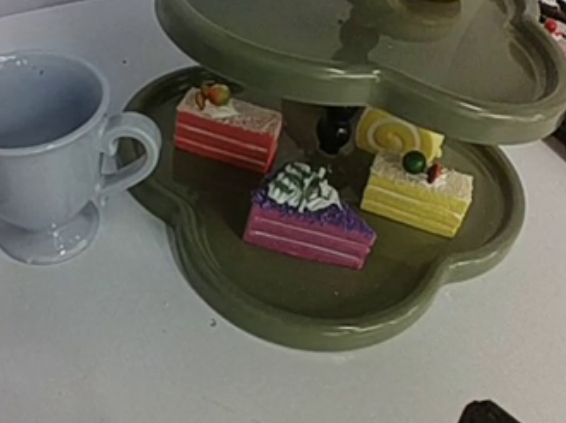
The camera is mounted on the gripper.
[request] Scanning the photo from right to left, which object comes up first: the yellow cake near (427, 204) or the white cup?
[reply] The yellow cake
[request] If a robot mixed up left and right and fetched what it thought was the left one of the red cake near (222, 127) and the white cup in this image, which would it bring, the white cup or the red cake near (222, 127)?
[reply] The red cake
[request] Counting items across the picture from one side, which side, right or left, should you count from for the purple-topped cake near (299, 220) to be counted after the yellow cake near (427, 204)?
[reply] Right
